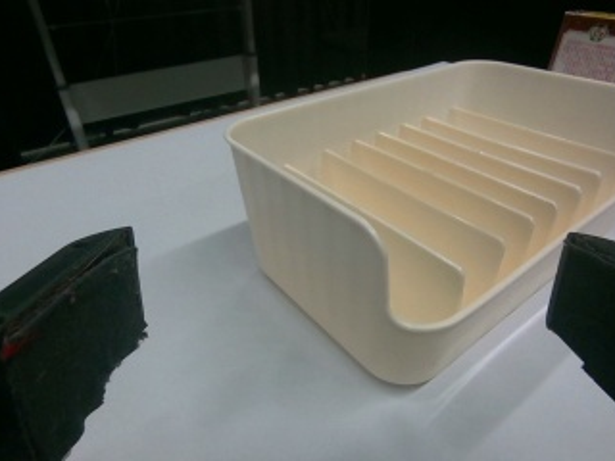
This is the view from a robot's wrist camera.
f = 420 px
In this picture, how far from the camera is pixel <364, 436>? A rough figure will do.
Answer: The camera is 0.18 m from pixel <364, 436>.
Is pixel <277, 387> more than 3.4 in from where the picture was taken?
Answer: yes
